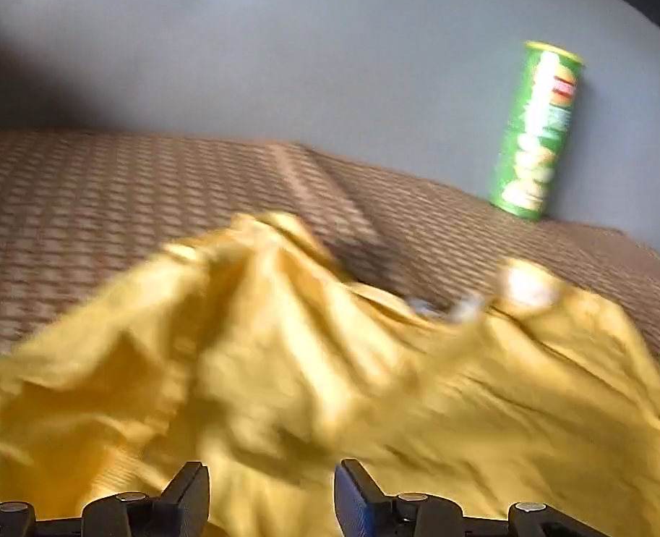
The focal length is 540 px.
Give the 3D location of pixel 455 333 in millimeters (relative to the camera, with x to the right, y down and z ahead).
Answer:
(70, 35, 290)

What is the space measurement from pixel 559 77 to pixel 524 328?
369 millimetres

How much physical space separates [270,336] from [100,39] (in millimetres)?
396

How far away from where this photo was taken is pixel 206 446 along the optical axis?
186 mm

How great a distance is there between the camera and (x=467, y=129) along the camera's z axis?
1.970ft

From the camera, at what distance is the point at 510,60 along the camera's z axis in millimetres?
570

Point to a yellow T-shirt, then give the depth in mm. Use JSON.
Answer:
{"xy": [327, 404], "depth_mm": 223}

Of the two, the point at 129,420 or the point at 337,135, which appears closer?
the point at 129,420

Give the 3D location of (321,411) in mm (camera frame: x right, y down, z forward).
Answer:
(-3, 60, 220)

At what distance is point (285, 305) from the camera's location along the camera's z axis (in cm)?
25.5

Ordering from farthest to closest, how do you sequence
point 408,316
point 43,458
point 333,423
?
point 408,316
point 333,423
point 43,458

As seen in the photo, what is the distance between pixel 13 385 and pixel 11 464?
0.107 feet

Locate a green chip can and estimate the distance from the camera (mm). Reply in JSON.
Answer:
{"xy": [536, 133], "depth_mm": 562}

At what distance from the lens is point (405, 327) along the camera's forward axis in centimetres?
28.1

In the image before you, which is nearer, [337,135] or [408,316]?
[408,316]

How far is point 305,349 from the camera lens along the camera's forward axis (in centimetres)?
24.1

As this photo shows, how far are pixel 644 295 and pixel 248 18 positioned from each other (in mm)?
475

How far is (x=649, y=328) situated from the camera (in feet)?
1.329

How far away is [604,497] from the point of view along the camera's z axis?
22.5cm
